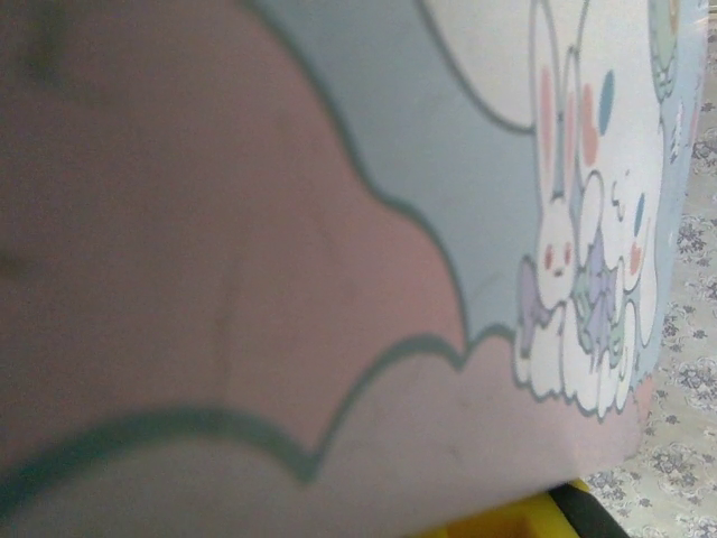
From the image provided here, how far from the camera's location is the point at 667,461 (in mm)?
557

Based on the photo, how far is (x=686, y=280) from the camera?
0.563 metres

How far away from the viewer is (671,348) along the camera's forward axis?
566 millimetres

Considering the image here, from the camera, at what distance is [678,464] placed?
0.550m

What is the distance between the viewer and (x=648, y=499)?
0.565 metres
